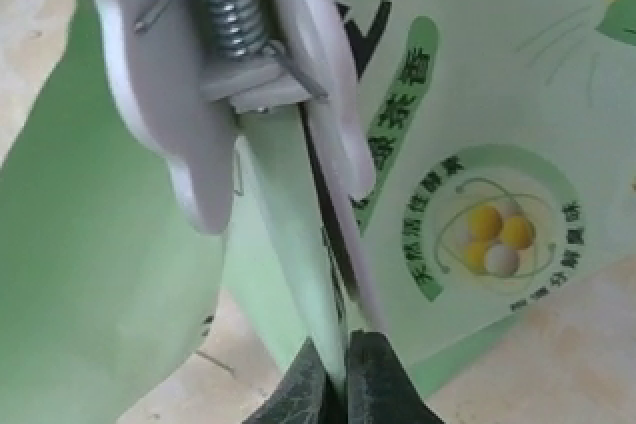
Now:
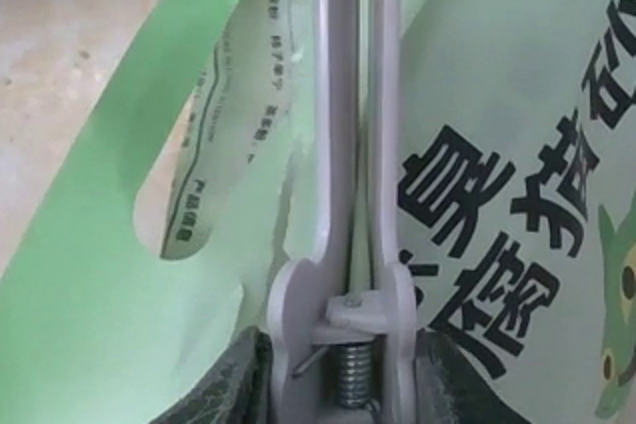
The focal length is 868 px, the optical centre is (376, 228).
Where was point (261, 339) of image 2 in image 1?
moved
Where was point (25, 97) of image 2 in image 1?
[60, 44]
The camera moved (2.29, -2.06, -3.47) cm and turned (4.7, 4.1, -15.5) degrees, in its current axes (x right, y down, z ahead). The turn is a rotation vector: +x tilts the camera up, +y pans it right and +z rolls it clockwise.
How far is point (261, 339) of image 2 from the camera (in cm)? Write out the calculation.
Match in image 1: it moved, so can't triangulate
Estimated depth ≈ 13.5 cm
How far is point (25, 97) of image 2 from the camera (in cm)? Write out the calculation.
Match in image 1: (60, 44)
Lens distortion: small
Without the rotation = (60, 44) rotated by (-4.7, -4.1, 15.5) degrees = (47, 26)
Disparity in y = 26 - 97 = -71 px
Pixels from centre = 26 - 228 = -202 px
Depth = (focal length * move down - pixels from centre * move ahead) / disparity = (868 * (-2.06) - (-202) * (-3.47)) / (-71) = (-1788.08 - 700.94) / (-71) = -2489.02 / (-71) = 35.1 cm
